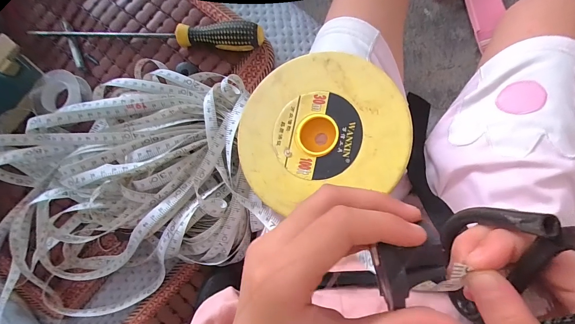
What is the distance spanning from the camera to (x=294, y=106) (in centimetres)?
26.9

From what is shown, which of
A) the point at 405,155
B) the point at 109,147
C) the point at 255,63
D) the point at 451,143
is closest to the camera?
the point at 405,155

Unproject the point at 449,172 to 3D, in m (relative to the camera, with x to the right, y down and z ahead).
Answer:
(0.151, 0.010, 0.278)

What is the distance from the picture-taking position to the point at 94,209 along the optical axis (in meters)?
0.326

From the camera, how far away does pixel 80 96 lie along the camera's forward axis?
362mm

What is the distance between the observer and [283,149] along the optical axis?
10.54 inches

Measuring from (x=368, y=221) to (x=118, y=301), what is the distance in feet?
1.277

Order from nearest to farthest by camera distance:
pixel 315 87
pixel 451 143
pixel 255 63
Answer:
pixel 315 87, pixel 451 143, pixel 255 63

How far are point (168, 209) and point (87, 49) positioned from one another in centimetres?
23.5

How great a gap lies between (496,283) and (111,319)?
16.54 inches

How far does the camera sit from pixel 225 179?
0.971 feet

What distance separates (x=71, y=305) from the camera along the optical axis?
0.379 m

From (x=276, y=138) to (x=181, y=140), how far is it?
0.123 meters

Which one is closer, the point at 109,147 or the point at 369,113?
the point at 369,113

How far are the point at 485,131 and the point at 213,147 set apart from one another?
0.262m

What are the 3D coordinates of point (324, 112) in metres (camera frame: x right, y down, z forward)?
(0.033, -0.044, 0.262)

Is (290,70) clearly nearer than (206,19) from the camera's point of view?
Yes

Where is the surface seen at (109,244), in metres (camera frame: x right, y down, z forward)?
(-0.223, 0.103, 0.374)

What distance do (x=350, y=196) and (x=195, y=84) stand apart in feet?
0.877

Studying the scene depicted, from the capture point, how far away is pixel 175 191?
319 mm

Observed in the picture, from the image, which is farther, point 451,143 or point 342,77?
point 451,143

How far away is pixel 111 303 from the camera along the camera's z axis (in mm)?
373

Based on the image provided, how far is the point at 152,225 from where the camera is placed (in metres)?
0.310
